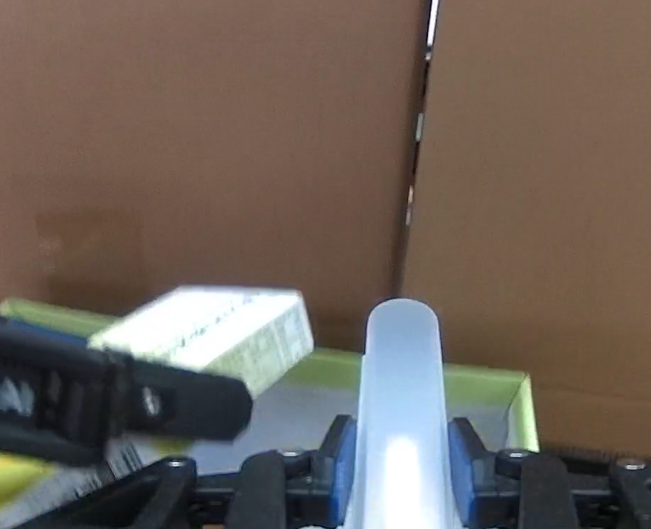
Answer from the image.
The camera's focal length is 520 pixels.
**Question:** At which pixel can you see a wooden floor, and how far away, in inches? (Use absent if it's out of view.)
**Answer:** absent

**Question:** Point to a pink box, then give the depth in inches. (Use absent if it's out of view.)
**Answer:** absent

